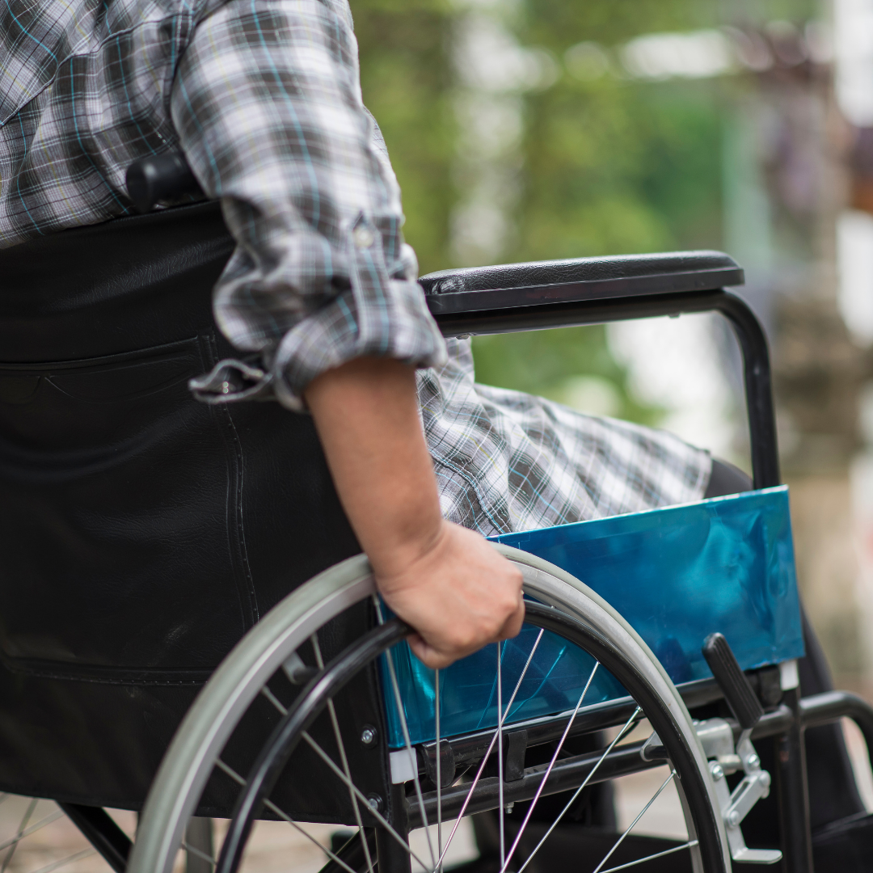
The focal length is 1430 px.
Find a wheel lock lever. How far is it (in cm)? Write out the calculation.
Location: (735, 752)
Edges: (719, 634), (749, 862)
Span in the image = √((749 − 719)² + (862 − 634)²) = 230 px
Actual span ≈ 21.0 cm
Depth = focal length × actual span / span in the image = 1430 × 21.0 / 230 = 130.6 cm
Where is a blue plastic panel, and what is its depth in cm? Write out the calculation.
Location: (647, 591)
Edges: (390, 713), (791, 538)
Span in the image = √((791 − 390)² + (713 − 538)²) = 438 px
Actual span ≈ 39.0 cm
Depth = focal length × actual span / span in the image = 1430 × 39.0 / 438 = 127.3 cm
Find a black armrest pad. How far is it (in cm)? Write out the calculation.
Location: (576, 280)
Edges: (424, 291), (741, 270)
Span in the image = √((741 − 424)² + (291 − 270)²) = 318 px
Actual span ≈ 26.6 cm
Depth = focal length × actual span / span in the image = 1430 × 26.6 / 318 = 119.6 cm
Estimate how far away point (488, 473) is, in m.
1.21
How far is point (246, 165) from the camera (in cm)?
97.0
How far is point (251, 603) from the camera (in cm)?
111.1
